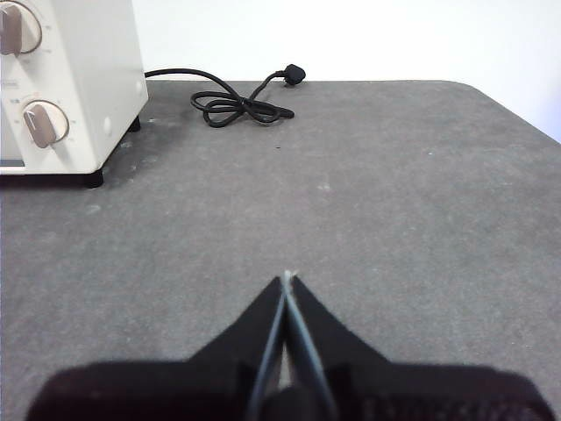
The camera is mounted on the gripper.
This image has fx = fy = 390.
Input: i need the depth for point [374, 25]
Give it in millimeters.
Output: 690 millimeters
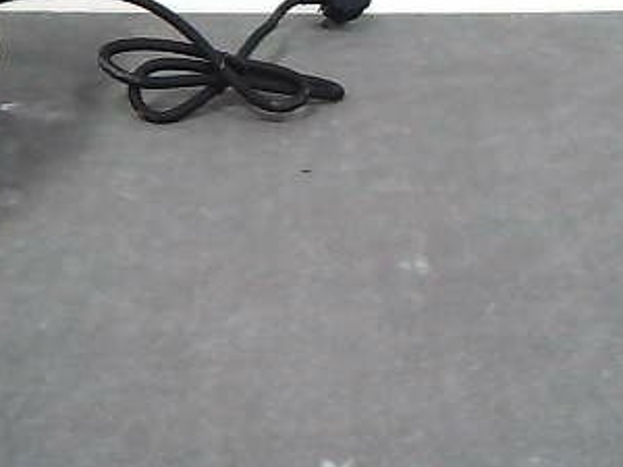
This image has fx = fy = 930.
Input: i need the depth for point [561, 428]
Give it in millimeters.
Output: 322 millimeters
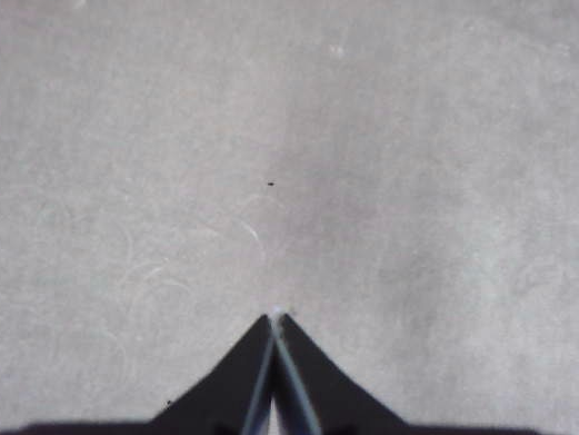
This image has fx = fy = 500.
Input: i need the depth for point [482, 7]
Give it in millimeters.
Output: 558 millimeters
